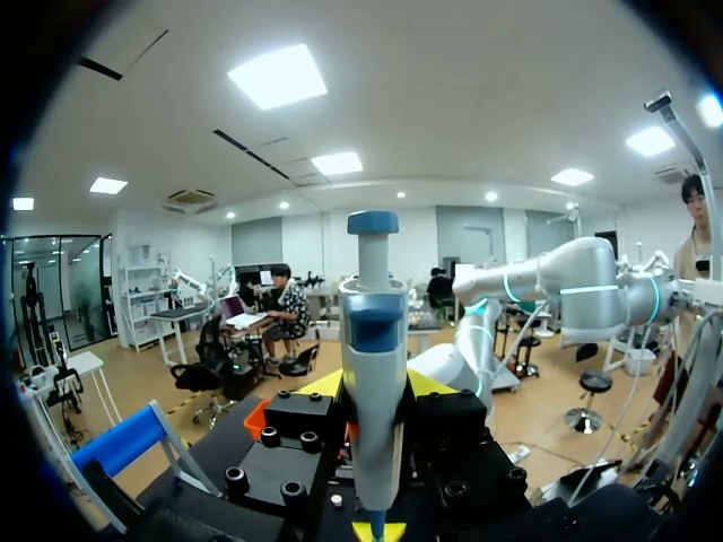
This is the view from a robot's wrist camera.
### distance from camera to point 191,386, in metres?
Point 191,386 sits about 1.298 m away.

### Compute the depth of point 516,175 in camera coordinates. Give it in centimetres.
That's 314.4 cm.

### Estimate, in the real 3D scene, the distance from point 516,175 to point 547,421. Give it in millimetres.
3542 mm or so.

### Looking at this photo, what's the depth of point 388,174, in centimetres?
Close to 353.1 cm.

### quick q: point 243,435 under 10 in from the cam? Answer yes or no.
No

